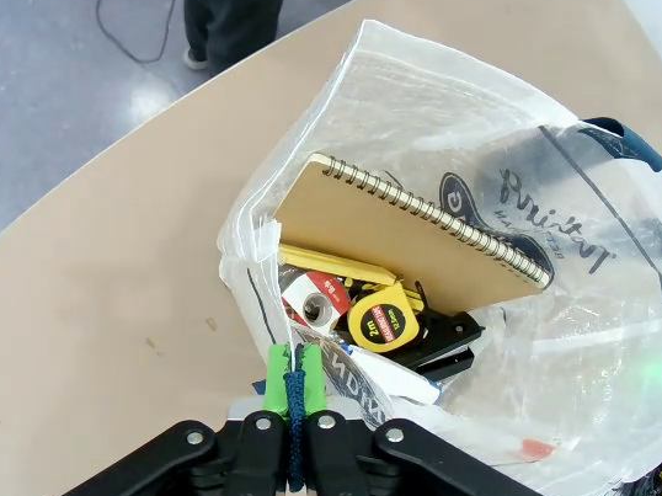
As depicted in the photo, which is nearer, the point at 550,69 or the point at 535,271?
the point at 535,271

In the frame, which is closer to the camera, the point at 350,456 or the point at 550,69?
the point at 350,456

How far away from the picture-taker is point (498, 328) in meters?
0.381

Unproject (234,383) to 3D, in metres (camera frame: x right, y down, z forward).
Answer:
(-0.087, 0.124, 0.390)

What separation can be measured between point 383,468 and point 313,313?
0.256m

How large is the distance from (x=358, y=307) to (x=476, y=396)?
0.150m

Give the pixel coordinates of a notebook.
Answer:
[405,239]

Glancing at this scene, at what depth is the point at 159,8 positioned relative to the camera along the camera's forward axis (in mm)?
1221

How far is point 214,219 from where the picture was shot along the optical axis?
394 millimetres

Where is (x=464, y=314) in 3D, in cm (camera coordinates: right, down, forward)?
(11.8, 5.8, 38.0)

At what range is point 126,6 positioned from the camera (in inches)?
47.07

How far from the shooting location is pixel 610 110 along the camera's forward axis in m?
0.532

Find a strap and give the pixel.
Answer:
[295, 430]

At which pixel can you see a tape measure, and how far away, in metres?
(383, 320), 0.346 metres

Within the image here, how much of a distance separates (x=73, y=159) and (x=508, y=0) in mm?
1189

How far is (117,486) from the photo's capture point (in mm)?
76

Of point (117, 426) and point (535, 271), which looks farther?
point (117, 426)

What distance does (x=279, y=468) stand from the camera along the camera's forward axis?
0.088 meters

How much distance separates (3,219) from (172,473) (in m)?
1.382

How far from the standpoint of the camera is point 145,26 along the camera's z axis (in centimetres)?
120.9
